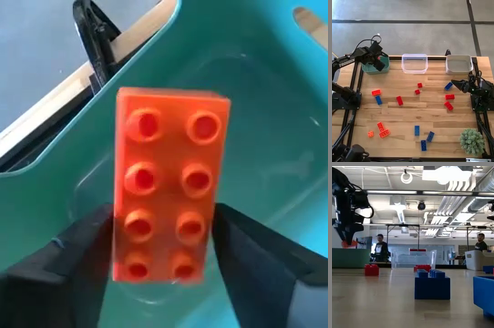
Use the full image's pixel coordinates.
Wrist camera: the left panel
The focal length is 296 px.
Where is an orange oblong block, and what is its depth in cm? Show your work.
Pixel: (171, 186)
Edges: (115, 184), (216, 187)
Span in the image = √((216 − 115)² + (187 − 184)²) = 101 px
Real span ≈ 3.2 cm
Depth = focal length × real span / span in the image = 296 × 3.2 / 101 = 9.4 cm
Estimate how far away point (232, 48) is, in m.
0.193
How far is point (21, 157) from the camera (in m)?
0.241
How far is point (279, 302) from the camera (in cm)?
6.4
